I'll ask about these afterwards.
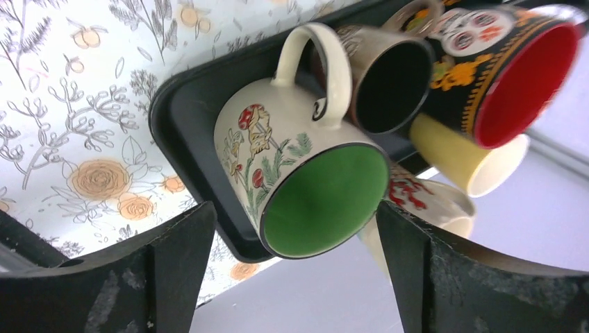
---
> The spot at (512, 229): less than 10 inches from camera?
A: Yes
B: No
B: No
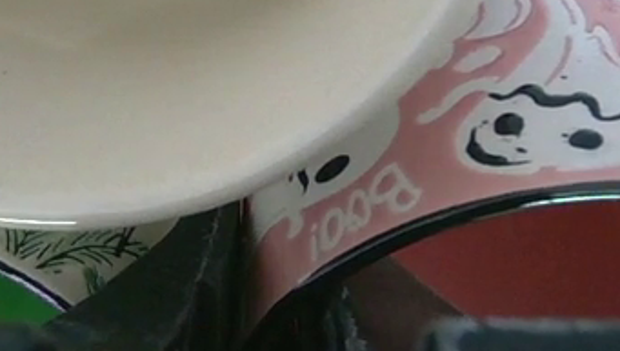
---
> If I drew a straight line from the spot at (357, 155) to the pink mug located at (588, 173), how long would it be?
1.1 inches.
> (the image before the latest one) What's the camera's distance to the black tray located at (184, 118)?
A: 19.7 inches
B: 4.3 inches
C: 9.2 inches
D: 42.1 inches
C: 9.2 inches
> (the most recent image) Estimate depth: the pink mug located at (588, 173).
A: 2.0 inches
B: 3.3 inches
B: 3.3 inches
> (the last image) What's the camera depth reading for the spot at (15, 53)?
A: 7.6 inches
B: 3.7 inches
B: 3.7 inches
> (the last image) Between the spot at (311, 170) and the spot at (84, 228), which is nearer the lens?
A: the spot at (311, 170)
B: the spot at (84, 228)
B: the spot at (84, 228)
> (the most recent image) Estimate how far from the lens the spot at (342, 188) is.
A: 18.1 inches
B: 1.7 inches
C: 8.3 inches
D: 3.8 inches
D: 3.8 inches
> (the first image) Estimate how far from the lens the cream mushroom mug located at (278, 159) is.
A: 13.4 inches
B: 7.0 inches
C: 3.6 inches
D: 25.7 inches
B: 7.0 inches
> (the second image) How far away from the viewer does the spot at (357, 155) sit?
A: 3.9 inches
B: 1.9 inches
A: 3.9 inches
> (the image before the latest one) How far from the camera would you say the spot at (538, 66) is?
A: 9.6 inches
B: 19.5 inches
A: 9.6 inches
